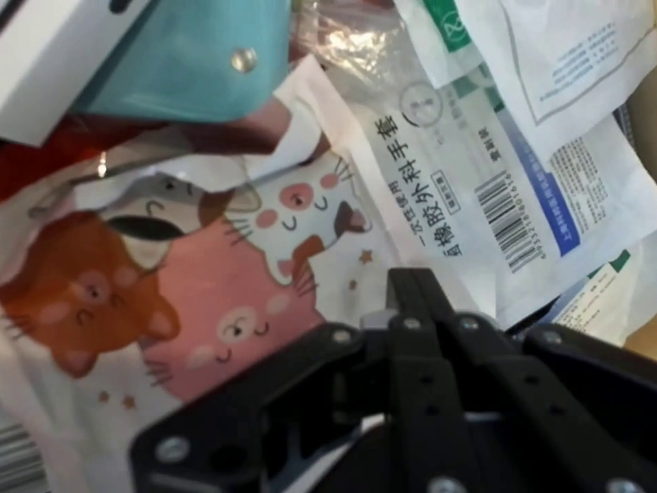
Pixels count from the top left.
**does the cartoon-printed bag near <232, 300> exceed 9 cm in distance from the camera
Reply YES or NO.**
YES.

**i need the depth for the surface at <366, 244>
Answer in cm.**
Roughly 17.0 cm from the viewpoint.

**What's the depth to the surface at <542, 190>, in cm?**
It's 21.5 cm away.

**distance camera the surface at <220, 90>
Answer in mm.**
That's 157 mm.

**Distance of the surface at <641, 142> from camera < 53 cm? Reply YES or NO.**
YES.

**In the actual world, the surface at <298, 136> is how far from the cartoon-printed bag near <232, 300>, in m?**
Best guess: 0.055 m.

